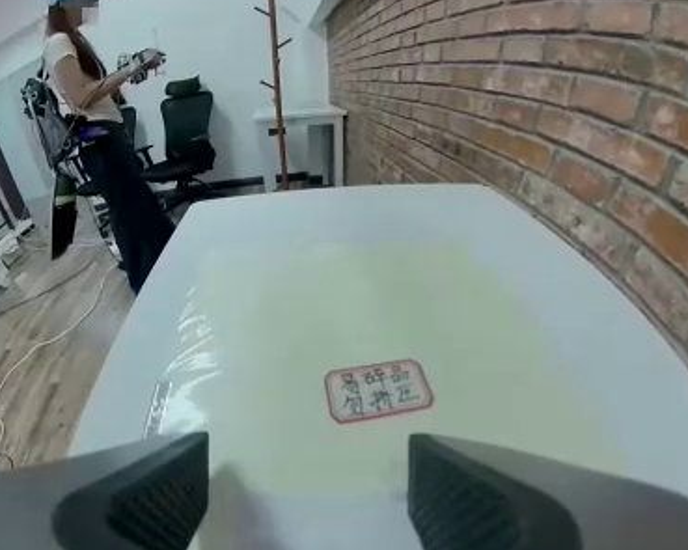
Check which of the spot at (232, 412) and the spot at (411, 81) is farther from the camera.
spot at (411, 81)
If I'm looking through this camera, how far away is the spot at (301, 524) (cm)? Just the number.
11.6
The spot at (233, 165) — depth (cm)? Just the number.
255.5
